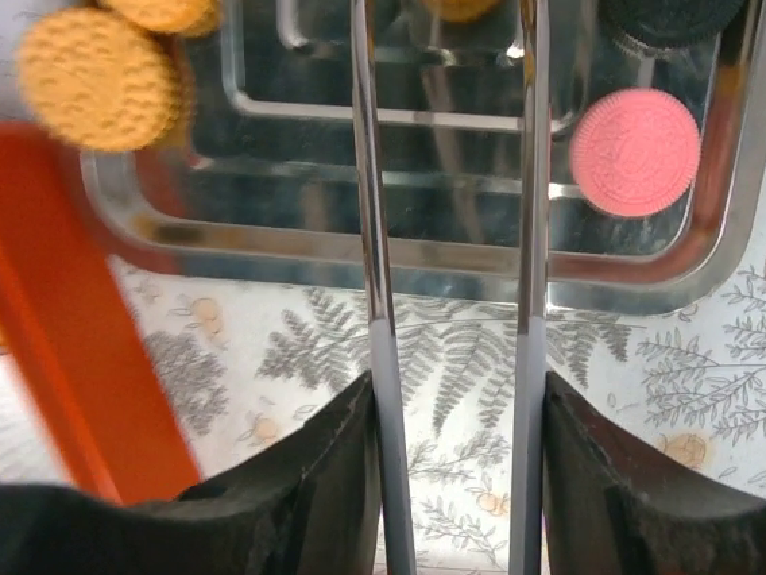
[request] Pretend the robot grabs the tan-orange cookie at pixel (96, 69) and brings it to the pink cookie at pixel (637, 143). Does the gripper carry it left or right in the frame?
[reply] right
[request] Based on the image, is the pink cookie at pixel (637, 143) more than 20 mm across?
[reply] Yes
